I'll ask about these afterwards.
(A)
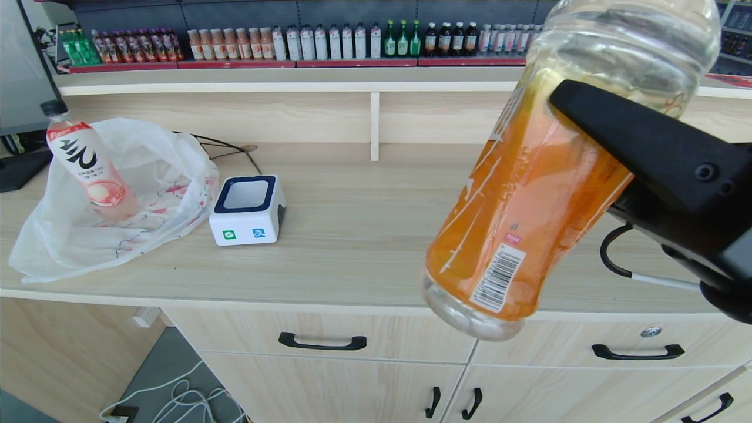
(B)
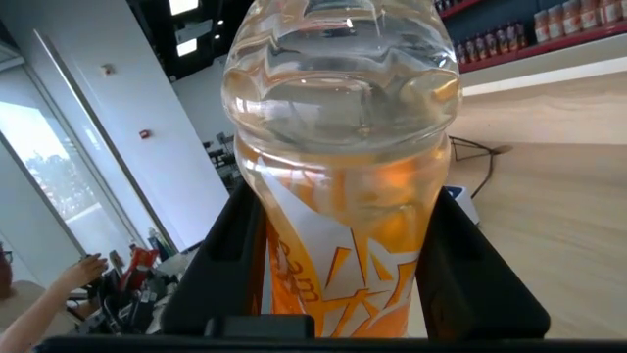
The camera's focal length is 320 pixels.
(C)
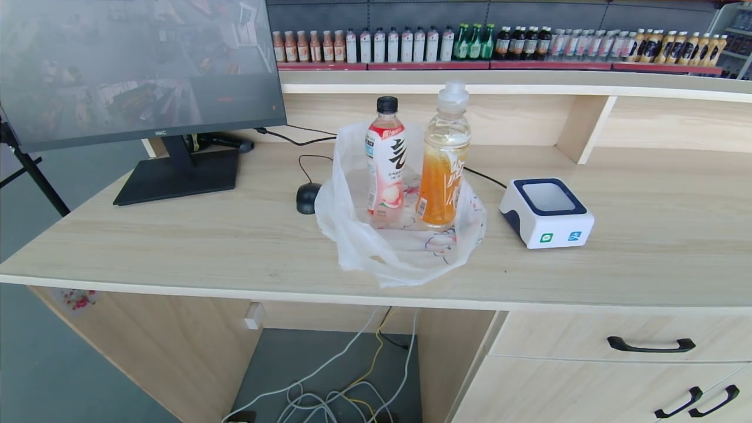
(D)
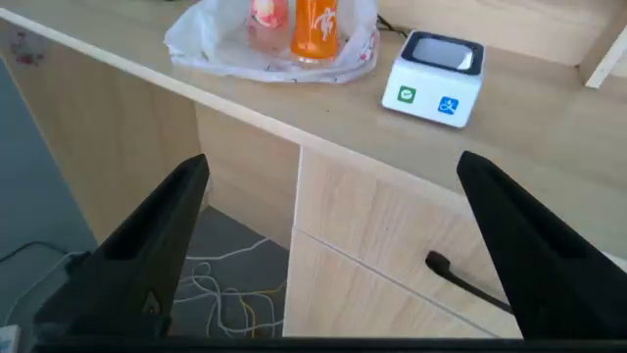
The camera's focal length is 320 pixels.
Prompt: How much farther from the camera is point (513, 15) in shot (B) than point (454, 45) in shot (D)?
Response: 1629 mm

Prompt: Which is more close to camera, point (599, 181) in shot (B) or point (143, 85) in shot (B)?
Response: Point (599, 181) in shot (B)

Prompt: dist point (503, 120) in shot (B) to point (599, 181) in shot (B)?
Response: 313 mm

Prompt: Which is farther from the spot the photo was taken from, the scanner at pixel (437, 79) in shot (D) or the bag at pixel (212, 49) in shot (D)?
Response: The bag

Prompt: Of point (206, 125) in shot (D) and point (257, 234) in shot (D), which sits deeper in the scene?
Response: Point (257, 234) in shot (D)

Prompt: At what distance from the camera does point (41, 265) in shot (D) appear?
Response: 1240 mm

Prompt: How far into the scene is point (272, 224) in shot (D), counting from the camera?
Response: 1381 mm

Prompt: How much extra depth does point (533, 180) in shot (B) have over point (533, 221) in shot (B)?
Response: 95 mm

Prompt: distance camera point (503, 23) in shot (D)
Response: 612 mm

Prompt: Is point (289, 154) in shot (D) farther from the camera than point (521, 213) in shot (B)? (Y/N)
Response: Y

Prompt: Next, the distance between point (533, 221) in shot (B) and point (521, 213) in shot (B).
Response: 30 mm

